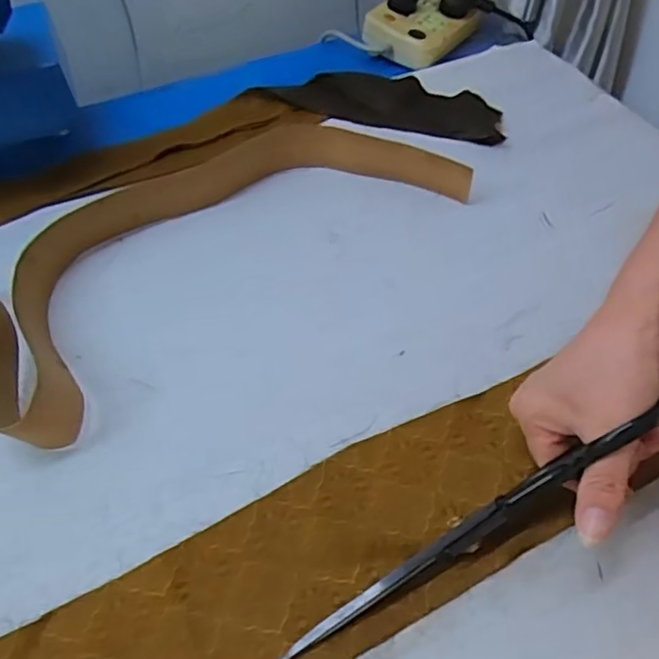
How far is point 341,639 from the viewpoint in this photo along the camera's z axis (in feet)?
1.142

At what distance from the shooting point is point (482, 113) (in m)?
0.664

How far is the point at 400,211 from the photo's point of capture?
58.3 cm

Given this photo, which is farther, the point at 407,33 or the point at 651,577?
the point at 407,33

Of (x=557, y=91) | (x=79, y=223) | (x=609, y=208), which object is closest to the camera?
(x=79, y=223)

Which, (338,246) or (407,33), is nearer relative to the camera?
(338,246)

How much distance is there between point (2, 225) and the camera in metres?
0.568

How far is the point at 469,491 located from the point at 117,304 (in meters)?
0.315

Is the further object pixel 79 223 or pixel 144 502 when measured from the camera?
pixel 79 223

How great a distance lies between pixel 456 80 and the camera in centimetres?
72.0

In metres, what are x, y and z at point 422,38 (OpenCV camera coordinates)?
(0.111, -0.350, 0.731)

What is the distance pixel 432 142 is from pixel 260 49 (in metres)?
0.455

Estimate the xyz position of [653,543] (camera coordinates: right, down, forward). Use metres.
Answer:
(0.204, 0.135, 0.383)

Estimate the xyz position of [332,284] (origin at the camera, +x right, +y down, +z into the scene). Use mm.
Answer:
(2, -39, 527)

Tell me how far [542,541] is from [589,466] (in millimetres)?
75

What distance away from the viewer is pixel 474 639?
0.353 meters

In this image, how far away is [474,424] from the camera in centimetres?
43.1

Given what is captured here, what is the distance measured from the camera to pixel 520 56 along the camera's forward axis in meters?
0.766

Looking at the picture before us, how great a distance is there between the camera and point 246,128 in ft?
2.149

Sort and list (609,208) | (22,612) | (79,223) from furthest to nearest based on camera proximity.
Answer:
(609,208)
(79,223)
(22,612)

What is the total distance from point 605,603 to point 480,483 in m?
0.098

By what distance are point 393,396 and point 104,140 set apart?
1.578 feet

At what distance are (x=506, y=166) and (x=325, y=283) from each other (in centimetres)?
23.9
